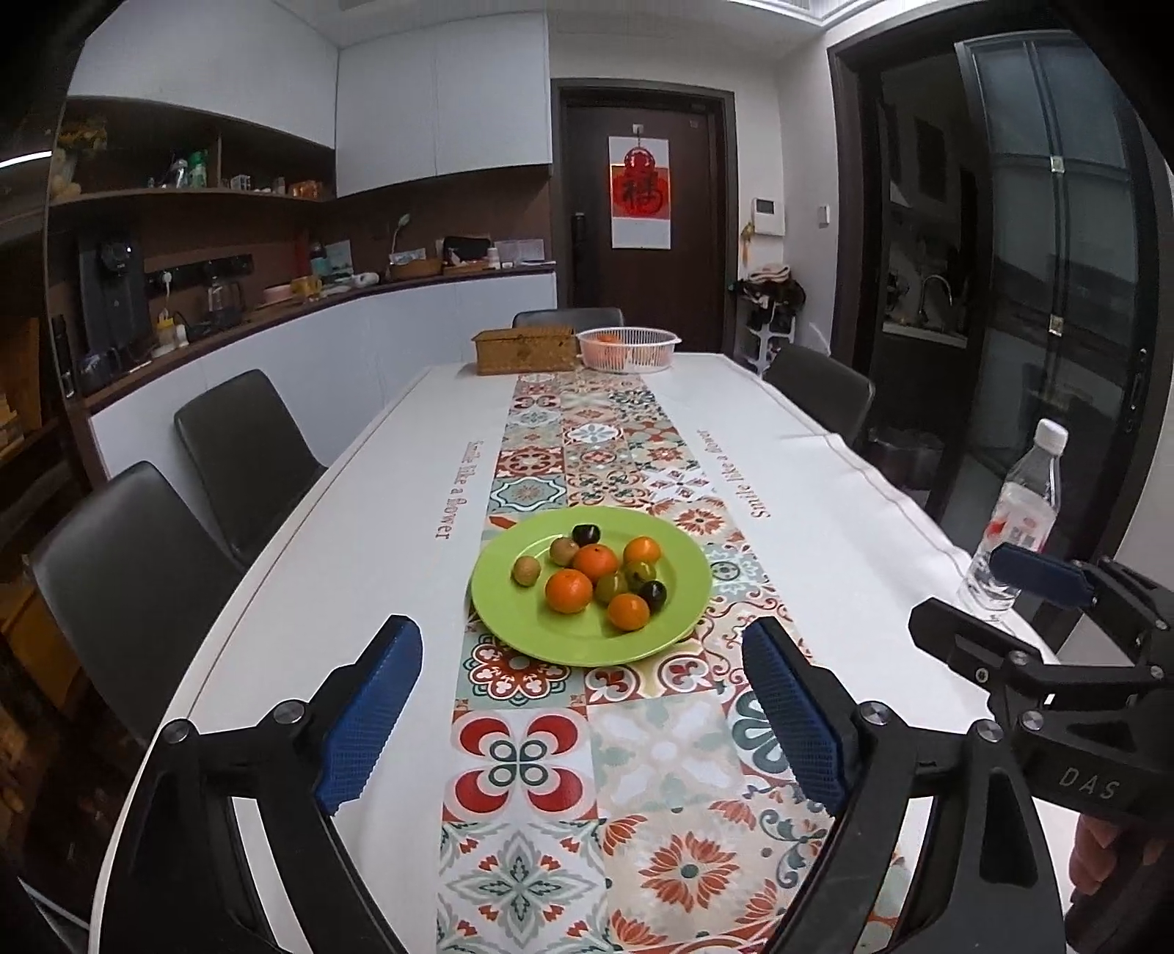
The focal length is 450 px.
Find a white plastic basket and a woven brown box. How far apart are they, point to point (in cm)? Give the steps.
White plastic basket: at (609, 349), depth ≈ 104.4 cm
Woven brown box: at (503, 349), depth ≈ 107.9 cm
Difference across the image ≈ 26.3 cm
Depth difference = 107.9 - 104.4 = 3.5 cm
Total distance = √(difference across the image² + depth difference²) = √(26.3² + 3.5²) = 26.5 cm
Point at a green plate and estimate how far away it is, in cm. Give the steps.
Pixel: (515, 614)
Opposite edges: (471, 580), (710, 592)
Apparent span = √((710 - 471)² + (592 - 580)²) = 239 px
Actual span ≈ 21.6 cm
Depth = focal length × actual span / apparent span = 450 × 21.6 / 239 = 40.7 cm
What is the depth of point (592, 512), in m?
0.500
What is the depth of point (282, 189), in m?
1.365
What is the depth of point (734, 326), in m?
2.261
